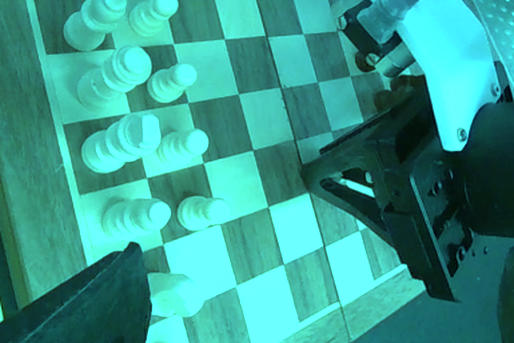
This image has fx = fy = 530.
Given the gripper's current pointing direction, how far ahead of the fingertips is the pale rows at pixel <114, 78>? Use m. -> 0.111 m
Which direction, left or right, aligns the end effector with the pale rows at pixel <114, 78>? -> Left
